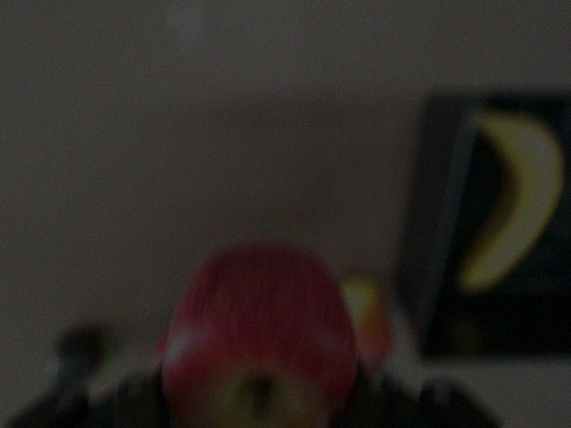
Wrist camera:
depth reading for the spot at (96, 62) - 0.290 meters.
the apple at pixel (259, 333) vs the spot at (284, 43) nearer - The apple at pixel (259, 333).
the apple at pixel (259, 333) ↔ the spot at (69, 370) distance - 0.384 meters.
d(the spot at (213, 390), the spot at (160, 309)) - 0.337 meters.
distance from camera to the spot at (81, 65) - 0.290 meters.
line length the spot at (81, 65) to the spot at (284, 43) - 0.173 meters.
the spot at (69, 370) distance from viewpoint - 0.374 meters.
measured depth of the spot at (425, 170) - 0.306 meters.
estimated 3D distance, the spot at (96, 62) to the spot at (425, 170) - 0.298 meters.
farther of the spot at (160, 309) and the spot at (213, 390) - The spot at (160, 309).
